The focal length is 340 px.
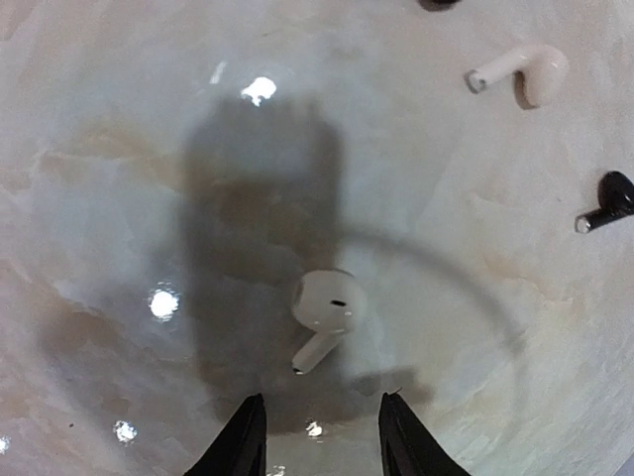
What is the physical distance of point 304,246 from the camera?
0.08 m

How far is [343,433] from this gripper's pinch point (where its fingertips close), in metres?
0.02

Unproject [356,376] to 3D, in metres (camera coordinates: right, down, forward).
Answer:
(0.011, 0.042, 0.096)

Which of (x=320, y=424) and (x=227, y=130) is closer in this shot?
(x=227, y=130)

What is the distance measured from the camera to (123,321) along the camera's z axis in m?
0.08

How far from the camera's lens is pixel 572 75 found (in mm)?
81

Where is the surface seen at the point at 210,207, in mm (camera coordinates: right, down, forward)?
(-25, -7, 76)

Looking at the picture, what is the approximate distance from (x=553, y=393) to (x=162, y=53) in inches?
7.76

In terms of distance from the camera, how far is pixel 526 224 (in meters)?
0.09

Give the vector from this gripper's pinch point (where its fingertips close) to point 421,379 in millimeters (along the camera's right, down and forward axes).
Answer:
(33, -6, 8)

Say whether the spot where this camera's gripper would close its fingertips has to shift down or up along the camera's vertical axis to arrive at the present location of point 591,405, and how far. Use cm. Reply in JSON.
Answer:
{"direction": "down", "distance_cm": 4.8}

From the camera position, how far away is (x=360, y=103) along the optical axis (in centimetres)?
7.5

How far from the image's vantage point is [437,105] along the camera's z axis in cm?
7.8

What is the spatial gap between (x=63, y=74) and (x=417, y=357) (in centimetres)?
12.8

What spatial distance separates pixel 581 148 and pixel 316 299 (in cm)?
10.2

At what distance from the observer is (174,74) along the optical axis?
2.61 inches

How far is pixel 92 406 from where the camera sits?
85 millimetres

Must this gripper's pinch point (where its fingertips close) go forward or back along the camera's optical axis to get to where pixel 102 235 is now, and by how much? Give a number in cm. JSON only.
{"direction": "back", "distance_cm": 2.0}

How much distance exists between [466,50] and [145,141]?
8.4 centimetres

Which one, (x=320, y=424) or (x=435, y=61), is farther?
(x=320, y=424)

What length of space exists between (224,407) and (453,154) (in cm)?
9.8

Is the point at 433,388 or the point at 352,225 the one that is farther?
the point at 433,388

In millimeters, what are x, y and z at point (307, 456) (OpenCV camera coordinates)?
(-4, 79, 104)

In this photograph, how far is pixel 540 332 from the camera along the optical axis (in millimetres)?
107

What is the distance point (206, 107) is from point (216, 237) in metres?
0.03
